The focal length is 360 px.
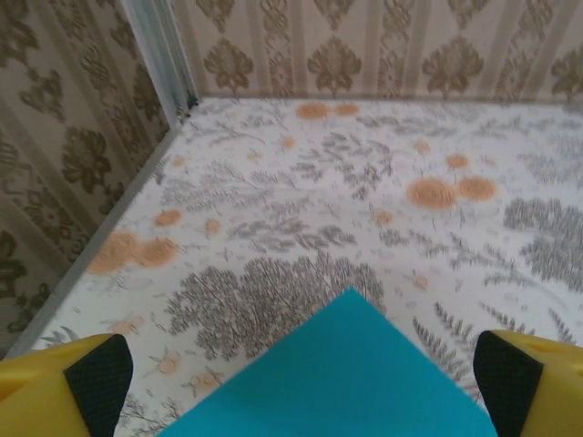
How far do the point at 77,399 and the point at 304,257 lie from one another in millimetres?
214

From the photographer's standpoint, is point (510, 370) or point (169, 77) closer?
point (510, 370)

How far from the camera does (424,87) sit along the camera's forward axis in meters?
0.443

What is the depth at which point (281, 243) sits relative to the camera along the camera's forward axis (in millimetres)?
293

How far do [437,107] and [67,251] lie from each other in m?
0.427

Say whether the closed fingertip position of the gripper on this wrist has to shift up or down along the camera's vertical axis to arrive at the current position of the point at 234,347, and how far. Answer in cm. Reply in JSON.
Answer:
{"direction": "down", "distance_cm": 5.1}

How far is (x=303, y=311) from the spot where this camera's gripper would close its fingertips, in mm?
158

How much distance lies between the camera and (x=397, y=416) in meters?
0.198

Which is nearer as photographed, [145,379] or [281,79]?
[145,379]

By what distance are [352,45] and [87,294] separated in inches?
15.09

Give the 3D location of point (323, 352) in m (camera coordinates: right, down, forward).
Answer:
(0.019, 0.086, 0.226)

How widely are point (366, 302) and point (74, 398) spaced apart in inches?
7.91

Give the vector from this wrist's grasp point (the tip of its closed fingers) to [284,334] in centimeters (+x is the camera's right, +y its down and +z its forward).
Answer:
(-0.9, 4.4, 14.5)

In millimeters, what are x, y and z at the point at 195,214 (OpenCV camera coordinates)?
(-91, -4, 325)

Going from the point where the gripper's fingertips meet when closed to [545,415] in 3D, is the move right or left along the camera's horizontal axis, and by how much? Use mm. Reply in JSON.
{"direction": "right", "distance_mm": 47}

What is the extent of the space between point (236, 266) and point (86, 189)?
0.207 metres

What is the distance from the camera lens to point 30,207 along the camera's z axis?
0.309 metres

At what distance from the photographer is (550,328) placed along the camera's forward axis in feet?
0.741

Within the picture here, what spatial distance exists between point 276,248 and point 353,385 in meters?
0.120

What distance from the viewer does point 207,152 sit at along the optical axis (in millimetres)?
388

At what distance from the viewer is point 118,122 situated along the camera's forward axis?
1.348ft

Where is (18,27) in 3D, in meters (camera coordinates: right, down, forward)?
(-0.227, -0.158, 0.290)

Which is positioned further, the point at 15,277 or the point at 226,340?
the point at 15,277

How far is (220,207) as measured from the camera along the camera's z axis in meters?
0.328

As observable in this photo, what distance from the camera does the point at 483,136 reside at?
1.194 feet

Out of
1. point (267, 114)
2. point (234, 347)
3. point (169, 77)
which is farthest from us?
point (169, 77)

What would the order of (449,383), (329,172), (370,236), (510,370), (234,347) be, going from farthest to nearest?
(329,172) → (370,236) → (234,347) → (449,383) → (510,370)
